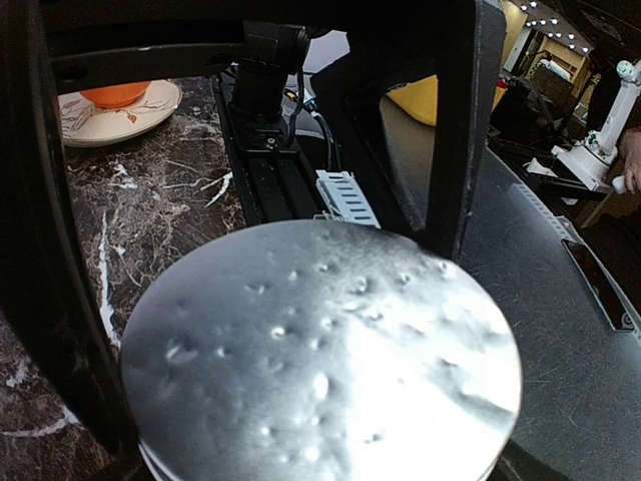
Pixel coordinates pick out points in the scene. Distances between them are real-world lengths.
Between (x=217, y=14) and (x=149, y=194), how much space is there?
23.8cm

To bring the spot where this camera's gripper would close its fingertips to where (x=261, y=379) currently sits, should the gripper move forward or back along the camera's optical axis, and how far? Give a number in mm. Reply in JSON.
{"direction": "back", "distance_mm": 35}

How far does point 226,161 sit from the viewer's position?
0.334 meters

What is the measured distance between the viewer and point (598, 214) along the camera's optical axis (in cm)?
65.1

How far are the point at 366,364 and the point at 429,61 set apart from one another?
0.241 feet

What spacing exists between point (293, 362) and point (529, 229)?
46.1cm

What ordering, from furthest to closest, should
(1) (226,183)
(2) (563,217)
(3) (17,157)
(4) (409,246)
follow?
(2) (563,217) > (1) (226,183) > (4) (409,246) > (3) (17,157)

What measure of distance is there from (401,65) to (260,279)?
6.7 cm

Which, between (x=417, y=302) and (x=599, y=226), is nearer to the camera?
(x=417, y=302)

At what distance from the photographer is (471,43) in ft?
0.216

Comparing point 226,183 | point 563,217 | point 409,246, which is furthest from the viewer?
point 563,217

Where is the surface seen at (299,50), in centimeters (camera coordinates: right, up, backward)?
(-1.3, 20.1, -32.3)

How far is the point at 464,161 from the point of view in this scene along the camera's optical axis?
7.7 centimetres

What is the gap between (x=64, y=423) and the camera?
13.4 cm

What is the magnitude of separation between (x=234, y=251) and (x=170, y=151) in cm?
28.6

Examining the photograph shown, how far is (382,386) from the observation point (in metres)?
0.057

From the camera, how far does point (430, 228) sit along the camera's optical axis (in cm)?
9.0

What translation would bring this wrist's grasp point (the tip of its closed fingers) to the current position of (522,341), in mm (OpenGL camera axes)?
(186, -34, -168)

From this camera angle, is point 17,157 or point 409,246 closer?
point 17,157

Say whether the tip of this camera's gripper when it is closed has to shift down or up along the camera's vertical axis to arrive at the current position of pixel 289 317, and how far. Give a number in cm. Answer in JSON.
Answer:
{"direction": "up", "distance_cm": 3.9}

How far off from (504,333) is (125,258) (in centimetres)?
23.5

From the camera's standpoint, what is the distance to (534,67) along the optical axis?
4.083 m

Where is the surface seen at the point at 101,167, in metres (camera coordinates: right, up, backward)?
(-0.200, 0.071, -0.281)

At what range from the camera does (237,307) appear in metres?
0.070

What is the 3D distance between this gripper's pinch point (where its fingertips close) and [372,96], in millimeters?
103

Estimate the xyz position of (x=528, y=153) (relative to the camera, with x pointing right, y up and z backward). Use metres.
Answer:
(0.469, 0.192, -0.629)

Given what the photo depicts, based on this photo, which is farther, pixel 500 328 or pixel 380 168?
pixel 380 168
